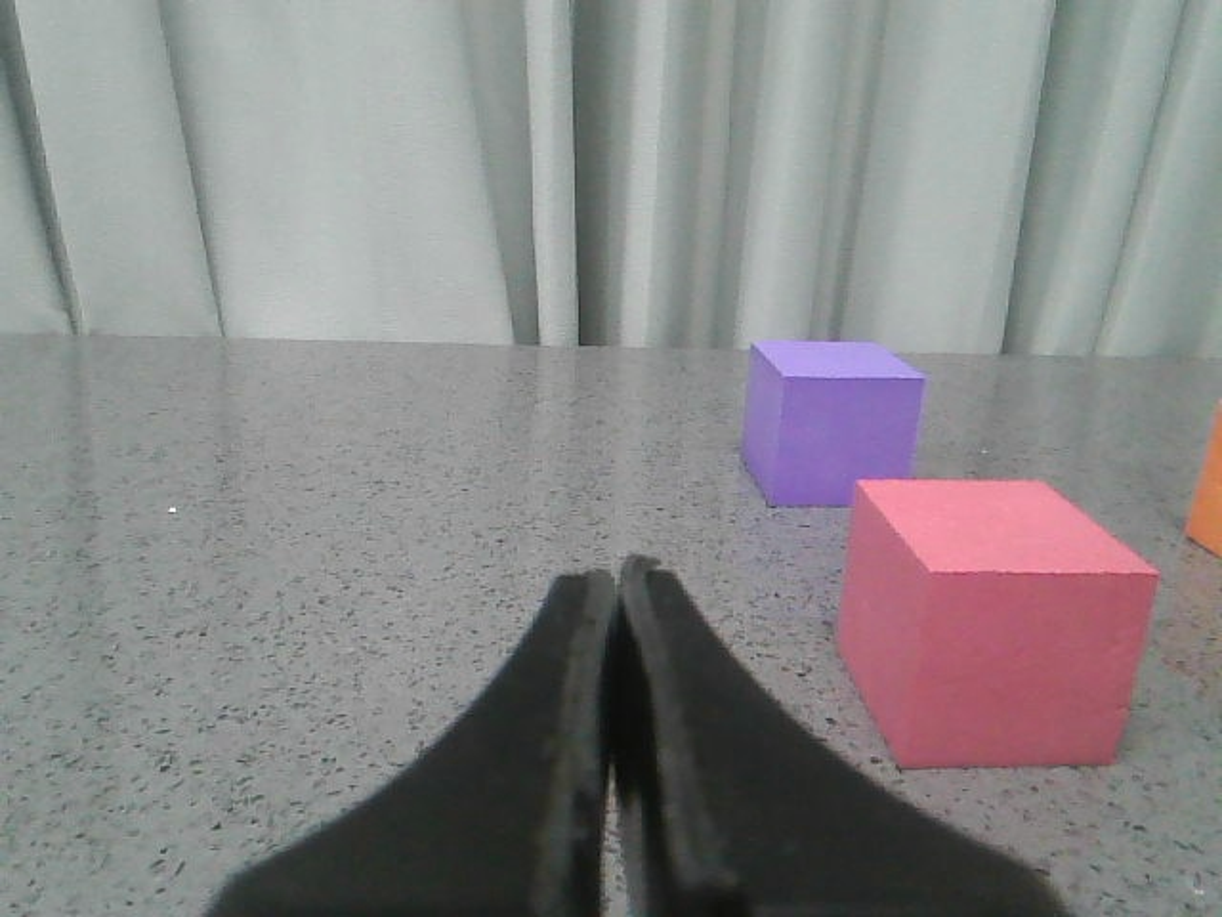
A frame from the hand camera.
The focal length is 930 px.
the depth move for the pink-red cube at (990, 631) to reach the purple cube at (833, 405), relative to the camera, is farther
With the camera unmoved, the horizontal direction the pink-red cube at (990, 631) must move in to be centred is left.
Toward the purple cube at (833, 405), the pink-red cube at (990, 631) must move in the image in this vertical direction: up.
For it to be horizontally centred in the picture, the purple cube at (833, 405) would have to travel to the left.
